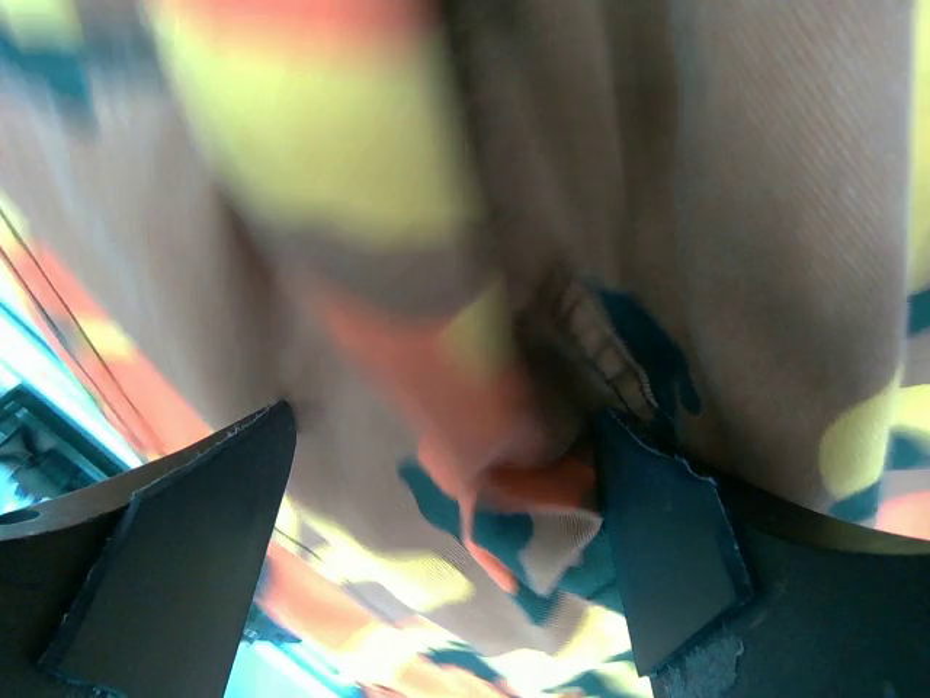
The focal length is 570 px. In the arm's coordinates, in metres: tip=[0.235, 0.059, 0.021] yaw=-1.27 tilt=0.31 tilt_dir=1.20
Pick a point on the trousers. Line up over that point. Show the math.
Trousers: at (727, 218)
Spot straight below the gripper: (441, 420)
Offset right in the picture ≈ 0.050 m
Offset up in the picture ≈ 0.070 m
Picture right, in the arm's axes = (cos(yaw), sin(yaw)) = (cos(-1.27), sin(-1.27)) = (0.296, -0.955)
Picture up, in the arm's axes = (-sin(yaw), cos(yaw)) = (0.955, 0.296)
Move = offset right × picture right + offset up × picture up = 0.050 × (0.296, -0.955) + 0.070 × (0.955, 0.296) = (0.082, -0.027) m
Goal = tip + move = (0.235, 0.059) + (0.082, -0.027) = (0.317, 0.032) m
Length of the move = √(0.082² + (-0.027)²) = 0.086 m
Lined up already (within 0.02 m)? 0.086 ≥ 0.02, so no
